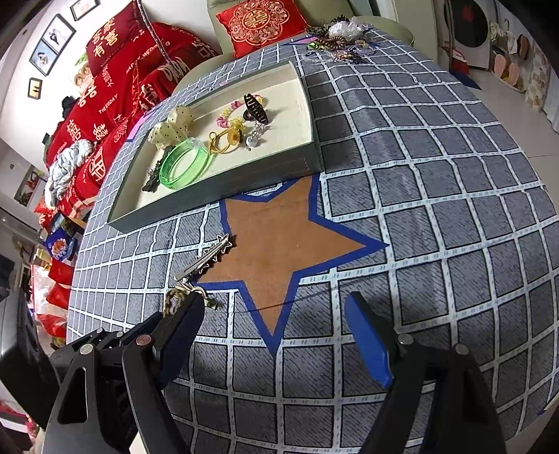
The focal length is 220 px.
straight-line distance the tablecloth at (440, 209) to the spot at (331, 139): 4.7 inches
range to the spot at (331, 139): 7.7 inches
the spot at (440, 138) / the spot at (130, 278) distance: 14.7 inches
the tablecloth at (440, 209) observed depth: 5.1 inches
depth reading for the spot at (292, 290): 5.8 inches
